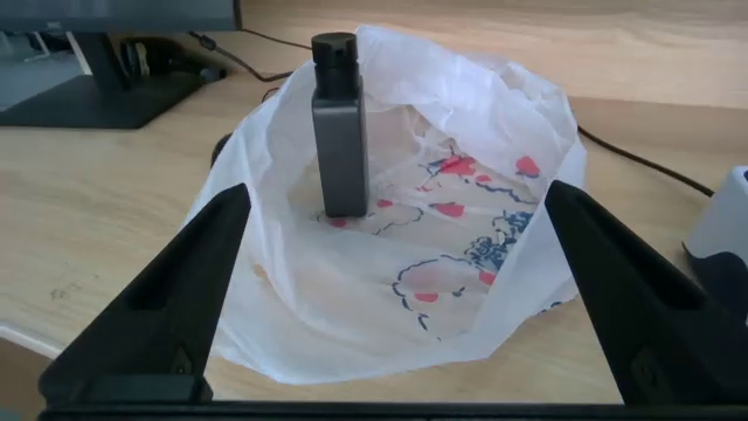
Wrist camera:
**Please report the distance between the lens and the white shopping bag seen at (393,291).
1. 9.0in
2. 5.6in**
1.

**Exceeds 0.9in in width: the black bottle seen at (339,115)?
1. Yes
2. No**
1.

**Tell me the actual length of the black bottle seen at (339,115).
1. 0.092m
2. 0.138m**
2.

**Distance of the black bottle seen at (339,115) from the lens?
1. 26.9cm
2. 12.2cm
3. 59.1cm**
1.

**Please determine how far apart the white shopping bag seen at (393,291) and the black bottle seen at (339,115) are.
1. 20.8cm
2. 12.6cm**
2.

